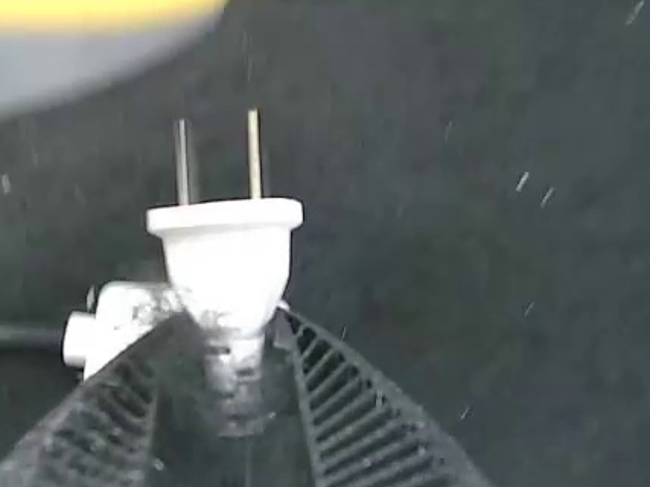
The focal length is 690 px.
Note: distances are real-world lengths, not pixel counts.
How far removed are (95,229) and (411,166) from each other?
97 millimetres

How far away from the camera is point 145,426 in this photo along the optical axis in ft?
0.321

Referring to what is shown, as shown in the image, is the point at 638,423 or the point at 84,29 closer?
the point at 84,29

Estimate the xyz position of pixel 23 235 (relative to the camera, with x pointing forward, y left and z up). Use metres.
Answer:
(0.188, 0.084, 0.002)

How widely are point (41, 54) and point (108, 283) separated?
12.7 centimetres

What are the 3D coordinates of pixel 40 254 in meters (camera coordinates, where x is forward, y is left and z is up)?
(0.188, 0.079, -0.003)

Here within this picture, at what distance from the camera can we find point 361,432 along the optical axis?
0.322 feet

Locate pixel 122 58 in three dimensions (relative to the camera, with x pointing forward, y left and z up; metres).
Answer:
(0.078, 0.023, 0.021)

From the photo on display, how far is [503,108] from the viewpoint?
0.228 meters

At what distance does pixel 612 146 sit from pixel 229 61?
127mm

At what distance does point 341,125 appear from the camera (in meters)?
0.215

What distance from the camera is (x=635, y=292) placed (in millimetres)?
218

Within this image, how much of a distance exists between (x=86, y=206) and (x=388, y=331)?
0.094m

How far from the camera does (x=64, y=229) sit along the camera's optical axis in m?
0.191

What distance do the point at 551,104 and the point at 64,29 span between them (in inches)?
7.56

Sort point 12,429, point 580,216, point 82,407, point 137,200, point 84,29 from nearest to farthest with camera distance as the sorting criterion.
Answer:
point 84,29
point 82,407
point 12,429
point 137,200
point 580,216

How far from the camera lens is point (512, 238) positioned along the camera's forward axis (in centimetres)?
21.5

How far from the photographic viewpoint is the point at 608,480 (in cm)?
19.9

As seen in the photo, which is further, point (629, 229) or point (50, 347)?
point (629, 229)

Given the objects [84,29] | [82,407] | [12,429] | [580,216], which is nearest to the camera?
[84,29]

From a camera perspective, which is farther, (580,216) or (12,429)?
(580,216)

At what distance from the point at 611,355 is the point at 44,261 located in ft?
0.543

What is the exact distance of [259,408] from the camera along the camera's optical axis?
0.403 ft
